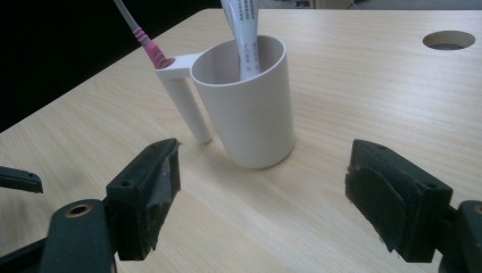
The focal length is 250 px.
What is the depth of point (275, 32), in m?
0.435
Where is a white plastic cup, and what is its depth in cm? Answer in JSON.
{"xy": [248, 105], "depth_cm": 17.8}
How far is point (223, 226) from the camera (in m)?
0.204
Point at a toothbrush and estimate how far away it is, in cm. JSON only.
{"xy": [161, 63], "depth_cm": 21.1}
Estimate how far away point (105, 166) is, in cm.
29.7
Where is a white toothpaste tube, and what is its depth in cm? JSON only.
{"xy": [238, 18], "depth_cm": 17.5}
